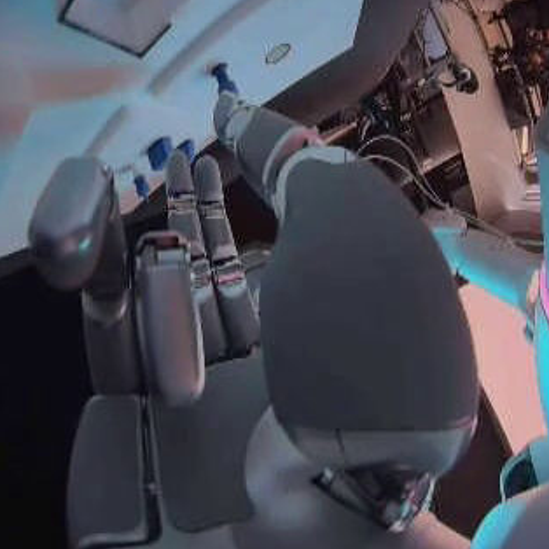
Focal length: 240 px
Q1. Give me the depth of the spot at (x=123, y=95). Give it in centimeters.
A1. Roughly 10.3 cm.

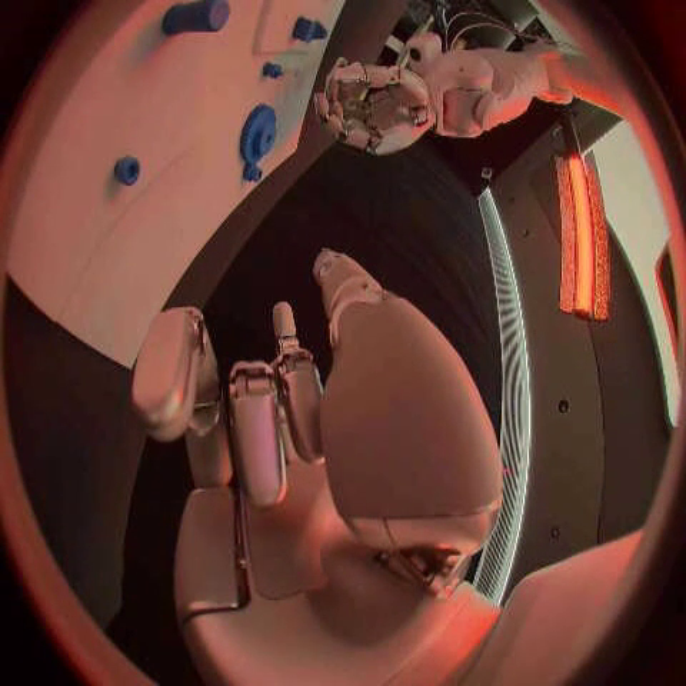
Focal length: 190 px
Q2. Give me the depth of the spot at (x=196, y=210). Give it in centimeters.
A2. Roughly 15.2 cm.

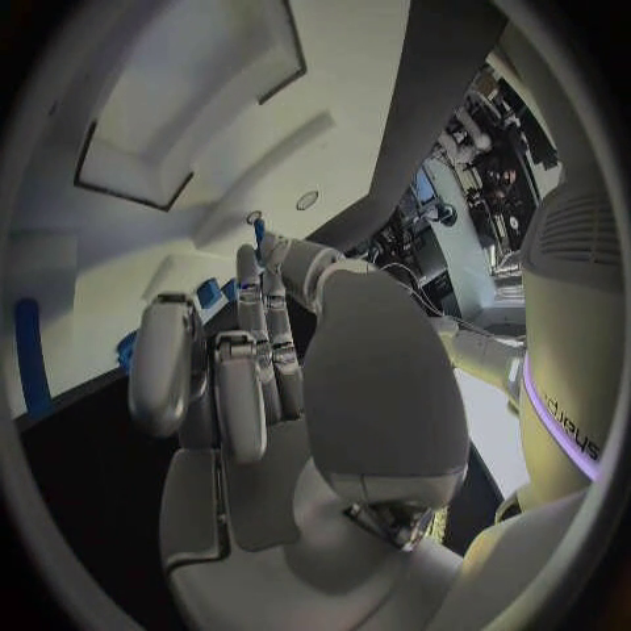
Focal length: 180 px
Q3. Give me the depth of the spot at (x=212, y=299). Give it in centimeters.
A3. Roughly 15.6 cm.

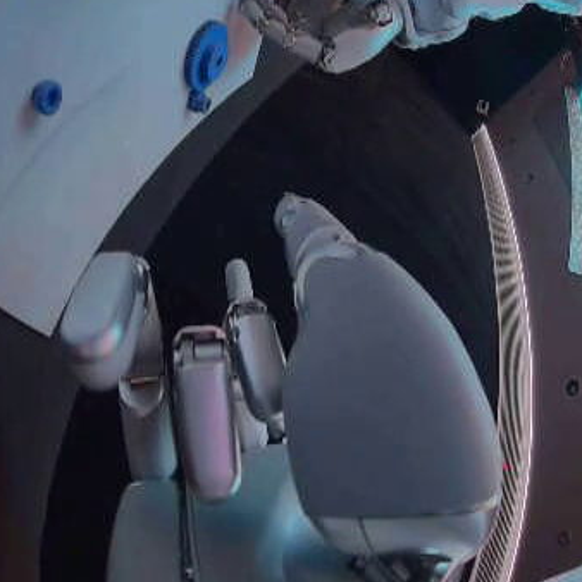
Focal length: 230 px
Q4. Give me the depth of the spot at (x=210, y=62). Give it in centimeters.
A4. Roughly 18.0 cm.

